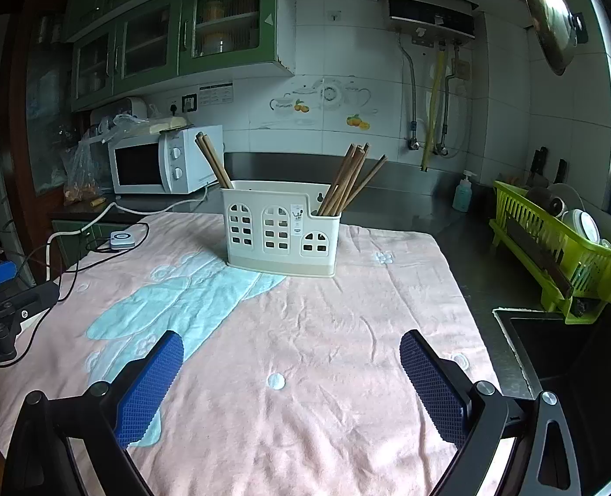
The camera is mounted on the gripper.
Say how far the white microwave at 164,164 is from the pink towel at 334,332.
85.5 centimeters
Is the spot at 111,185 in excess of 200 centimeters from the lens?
No
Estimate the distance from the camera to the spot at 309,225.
41.6 centimeters
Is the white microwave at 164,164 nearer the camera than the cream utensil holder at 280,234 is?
No
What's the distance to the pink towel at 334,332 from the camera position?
33.7 centimeters
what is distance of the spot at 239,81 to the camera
102.1 centimeters
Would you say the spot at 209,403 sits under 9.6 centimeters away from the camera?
No
